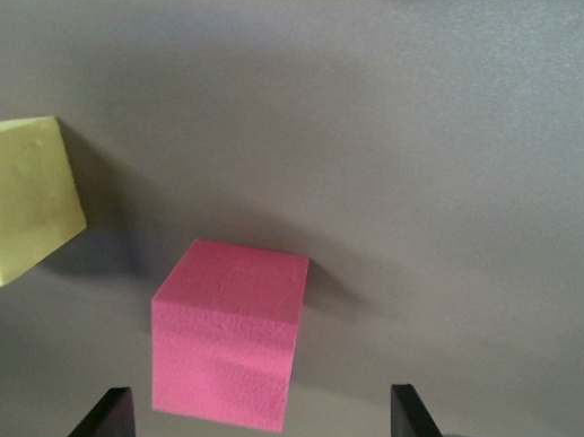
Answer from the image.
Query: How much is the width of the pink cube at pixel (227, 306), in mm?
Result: 59 millimetres
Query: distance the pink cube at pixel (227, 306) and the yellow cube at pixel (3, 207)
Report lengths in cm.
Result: 10 centimetres
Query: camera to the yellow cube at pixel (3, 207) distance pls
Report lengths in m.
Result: 0.18 metres
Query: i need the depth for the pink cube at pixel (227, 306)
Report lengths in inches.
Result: 7 inches
